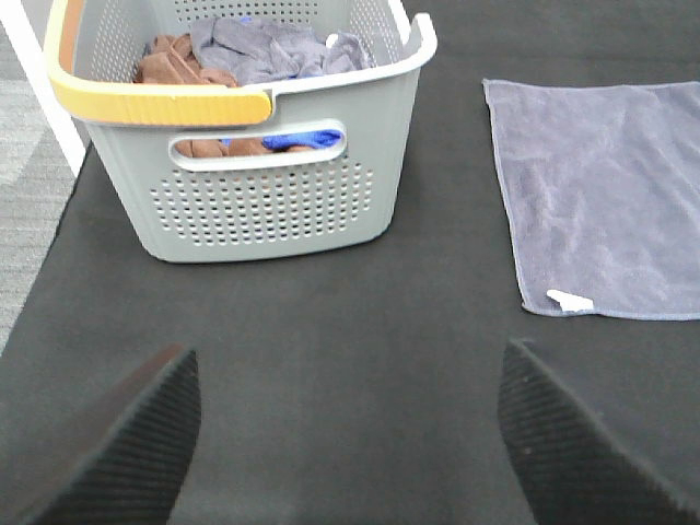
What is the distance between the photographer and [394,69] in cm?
35.2

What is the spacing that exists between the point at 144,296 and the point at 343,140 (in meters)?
0.22

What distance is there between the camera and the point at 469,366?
0.42m

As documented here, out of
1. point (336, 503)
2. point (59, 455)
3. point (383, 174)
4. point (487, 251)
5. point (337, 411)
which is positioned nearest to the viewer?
point (59, 455)

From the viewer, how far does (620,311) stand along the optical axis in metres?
0.46

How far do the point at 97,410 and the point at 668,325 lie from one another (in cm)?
48.1

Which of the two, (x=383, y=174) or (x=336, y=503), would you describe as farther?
(x=383, y=174)

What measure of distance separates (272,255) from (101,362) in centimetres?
15.8

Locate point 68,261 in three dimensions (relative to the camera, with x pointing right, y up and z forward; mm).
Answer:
(-246, -21, 479)

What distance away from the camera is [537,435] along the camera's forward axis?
0.10 metres

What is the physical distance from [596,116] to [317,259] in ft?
1.27

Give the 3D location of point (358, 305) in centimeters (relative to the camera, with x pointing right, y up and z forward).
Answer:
(0.9, -5.7, 45.8)

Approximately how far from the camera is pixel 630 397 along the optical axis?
411 mm

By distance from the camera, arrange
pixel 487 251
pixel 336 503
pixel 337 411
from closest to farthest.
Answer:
pixel 336 503 → pixel 337 411 → pixel 487 251

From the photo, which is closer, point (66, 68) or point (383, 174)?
point (66, 68)

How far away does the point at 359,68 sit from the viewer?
582 mm

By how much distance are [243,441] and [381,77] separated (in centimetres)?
26.6

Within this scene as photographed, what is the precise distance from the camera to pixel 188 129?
35.1cm

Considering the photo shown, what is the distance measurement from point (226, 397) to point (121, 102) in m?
0.22

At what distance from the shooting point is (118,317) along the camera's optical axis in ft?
1.45

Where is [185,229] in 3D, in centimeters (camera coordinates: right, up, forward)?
(-13.1, 0.8, 43.6)

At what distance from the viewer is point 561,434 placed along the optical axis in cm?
9.3

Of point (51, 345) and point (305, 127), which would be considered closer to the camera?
point (305, 127)
